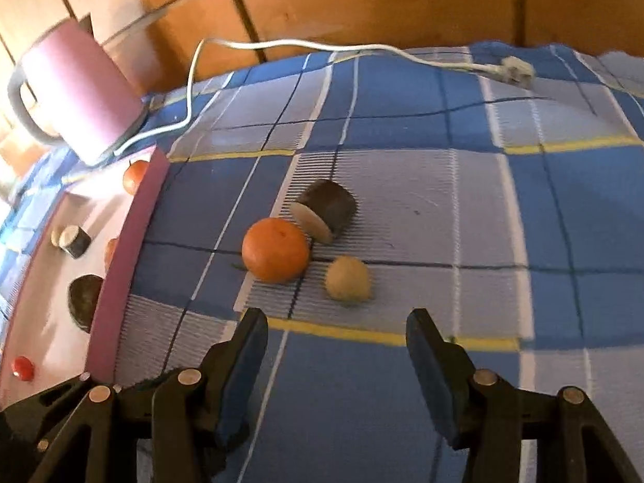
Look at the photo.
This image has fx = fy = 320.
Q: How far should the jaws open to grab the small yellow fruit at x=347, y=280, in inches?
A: 1.0 inches.
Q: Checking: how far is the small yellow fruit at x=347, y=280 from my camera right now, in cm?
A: 16.8 centimetres.
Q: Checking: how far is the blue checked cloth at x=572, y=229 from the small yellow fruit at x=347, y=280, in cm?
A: 15.1 centimetres.
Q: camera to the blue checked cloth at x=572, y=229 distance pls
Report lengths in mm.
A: 168 millimetres.
